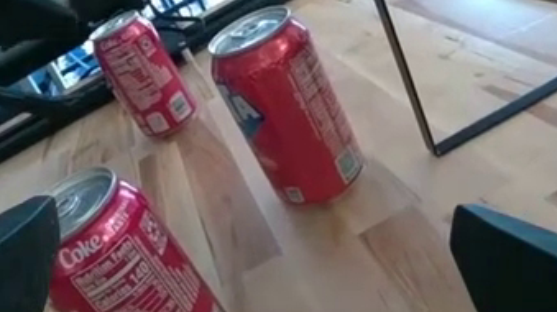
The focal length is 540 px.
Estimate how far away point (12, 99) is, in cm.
75.1
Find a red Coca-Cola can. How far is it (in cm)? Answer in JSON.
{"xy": [138, 68], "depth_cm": 51.8}
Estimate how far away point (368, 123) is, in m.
0.41
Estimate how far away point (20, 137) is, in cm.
78.1
